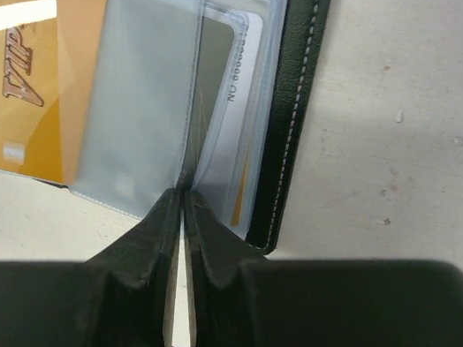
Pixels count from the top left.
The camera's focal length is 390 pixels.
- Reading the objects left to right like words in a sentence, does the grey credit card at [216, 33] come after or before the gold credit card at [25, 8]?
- after
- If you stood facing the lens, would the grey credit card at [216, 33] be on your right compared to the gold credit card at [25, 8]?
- no
